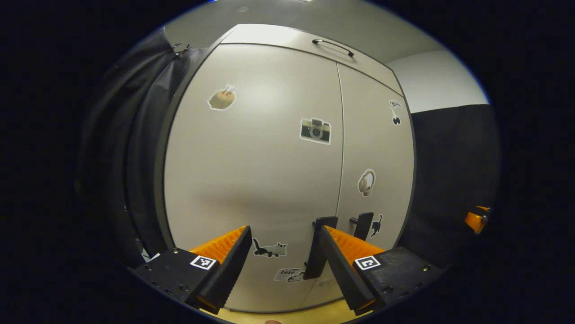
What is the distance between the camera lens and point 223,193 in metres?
0.181

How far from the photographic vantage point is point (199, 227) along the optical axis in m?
0.168

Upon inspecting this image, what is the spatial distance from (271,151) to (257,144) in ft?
0.075

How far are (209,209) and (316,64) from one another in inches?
14.30

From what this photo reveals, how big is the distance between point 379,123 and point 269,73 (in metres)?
0.256

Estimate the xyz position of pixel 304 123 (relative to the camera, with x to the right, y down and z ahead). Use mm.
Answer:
(28, -72, 215)

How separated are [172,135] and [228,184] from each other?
12.6 centimetres

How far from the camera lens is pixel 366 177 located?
0.795ft

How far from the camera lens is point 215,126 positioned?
181mm

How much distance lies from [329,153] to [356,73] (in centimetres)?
26.8

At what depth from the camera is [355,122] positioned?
241mm

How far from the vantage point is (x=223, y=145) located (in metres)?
0.183

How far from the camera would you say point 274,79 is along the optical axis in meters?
0.206

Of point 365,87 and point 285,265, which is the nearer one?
point 285,265

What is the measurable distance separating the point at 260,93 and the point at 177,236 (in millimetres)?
300

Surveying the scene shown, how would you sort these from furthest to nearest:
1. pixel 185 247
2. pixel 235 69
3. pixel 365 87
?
pixel 365 87, pixel 235 69, pixel 185 247

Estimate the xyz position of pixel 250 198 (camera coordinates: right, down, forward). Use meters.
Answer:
(-0.049, 0.054, 0.190)

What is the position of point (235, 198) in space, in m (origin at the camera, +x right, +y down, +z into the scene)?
(-0.070, 0.054, 0.185)

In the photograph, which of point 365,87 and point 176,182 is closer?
point 176,182

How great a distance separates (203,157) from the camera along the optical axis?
0.176m

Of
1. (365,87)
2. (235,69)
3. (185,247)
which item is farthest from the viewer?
(365,87)

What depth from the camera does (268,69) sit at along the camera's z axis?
0.672 ft
